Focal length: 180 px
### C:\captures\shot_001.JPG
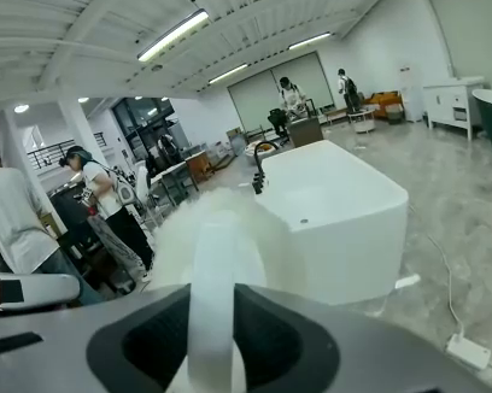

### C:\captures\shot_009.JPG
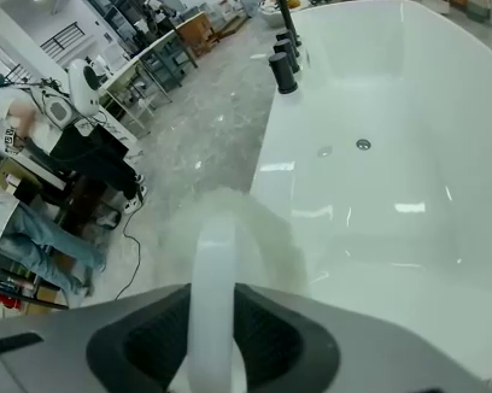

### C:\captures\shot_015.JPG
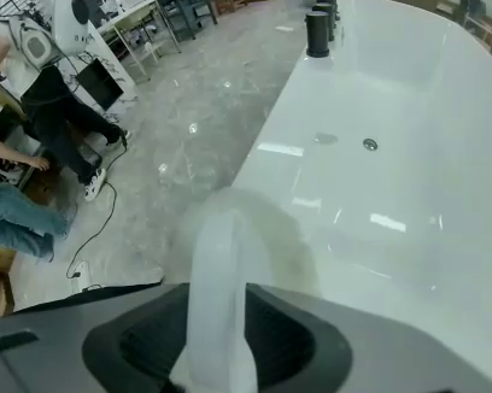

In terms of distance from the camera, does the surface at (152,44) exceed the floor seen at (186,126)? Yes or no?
Yes
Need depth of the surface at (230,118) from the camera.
1.10 m
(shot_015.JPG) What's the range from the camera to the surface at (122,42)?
1.55 m
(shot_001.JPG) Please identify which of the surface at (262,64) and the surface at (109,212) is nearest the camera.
The surface at (109,212)
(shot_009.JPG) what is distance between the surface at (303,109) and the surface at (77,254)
1.64 m
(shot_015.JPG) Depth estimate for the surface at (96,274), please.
0.78 m
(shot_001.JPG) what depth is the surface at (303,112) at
3.23 m
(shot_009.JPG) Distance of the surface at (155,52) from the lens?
2.01 m
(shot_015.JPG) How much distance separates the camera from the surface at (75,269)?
0.81 m
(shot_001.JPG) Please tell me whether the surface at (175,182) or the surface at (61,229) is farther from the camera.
The surface at (175,182)
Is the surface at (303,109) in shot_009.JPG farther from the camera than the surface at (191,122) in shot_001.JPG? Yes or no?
No
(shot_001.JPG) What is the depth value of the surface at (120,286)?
1.48 m
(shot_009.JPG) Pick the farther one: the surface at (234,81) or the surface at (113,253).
The surface at (234,81)
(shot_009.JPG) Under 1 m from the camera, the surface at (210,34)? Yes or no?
No
